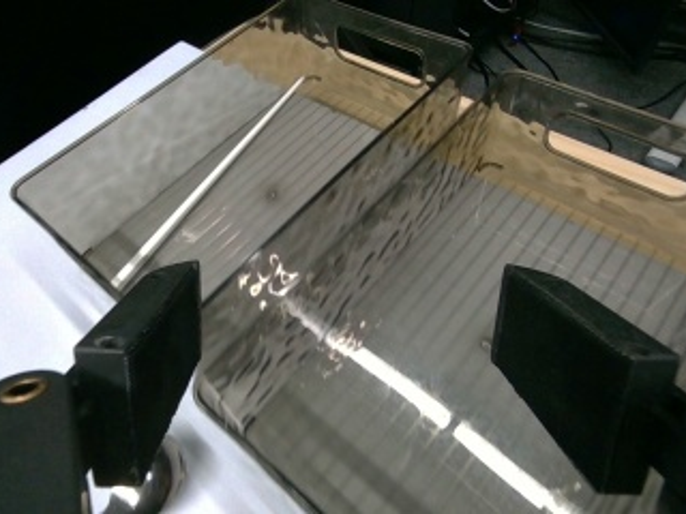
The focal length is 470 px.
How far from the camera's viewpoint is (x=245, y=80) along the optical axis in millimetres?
364

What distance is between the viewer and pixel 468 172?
1.086 ft

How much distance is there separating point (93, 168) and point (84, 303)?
3.56 inches

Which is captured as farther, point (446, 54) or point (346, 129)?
point (346, 129)

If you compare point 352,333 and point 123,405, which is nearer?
point 123,405

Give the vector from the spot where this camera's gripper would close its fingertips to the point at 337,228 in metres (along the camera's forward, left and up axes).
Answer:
(0.162, 0.002, 0.024)

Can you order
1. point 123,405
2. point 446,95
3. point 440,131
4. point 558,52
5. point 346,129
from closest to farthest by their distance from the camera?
point 123,405 → point 446,95 → point 440,131 → point 346,129 → point 558,52

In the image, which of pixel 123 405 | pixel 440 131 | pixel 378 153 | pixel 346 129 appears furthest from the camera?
pixel 346 129

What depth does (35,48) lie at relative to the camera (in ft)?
3.356

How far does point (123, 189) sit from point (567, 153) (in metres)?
0.297

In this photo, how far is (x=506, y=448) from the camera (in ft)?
0.782

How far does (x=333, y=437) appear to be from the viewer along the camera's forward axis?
24.4 cm

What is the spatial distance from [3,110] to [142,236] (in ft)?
3.355

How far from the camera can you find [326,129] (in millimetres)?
377

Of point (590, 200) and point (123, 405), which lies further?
point (590, 200)

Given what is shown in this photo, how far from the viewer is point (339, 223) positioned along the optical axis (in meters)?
0.275

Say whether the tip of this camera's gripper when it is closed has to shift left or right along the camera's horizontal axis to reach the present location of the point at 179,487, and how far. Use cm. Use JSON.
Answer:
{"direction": "left", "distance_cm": 8.3}

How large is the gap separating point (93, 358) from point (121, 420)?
0.034 feet

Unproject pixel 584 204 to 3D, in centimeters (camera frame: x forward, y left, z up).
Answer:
(31.2, -15.4, 3.4)

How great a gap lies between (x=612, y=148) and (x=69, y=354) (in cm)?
35.3

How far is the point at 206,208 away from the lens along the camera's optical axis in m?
0.335

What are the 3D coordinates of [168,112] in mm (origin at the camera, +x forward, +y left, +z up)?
(321, 124, 103)

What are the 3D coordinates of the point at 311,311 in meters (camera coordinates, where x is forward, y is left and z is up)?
(0.243, 0.017, -0.028)

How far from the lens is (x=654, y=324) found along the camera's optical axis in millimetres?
272

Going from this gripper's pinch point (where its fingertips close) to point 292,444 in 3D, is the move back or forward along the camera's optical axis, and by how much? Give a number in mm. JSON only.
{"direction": "forward", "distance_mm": 129}

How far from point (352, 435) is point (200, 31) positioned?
1.439m

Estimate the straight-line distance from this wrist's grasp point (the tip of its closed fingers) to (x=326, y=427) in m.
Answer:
0.158
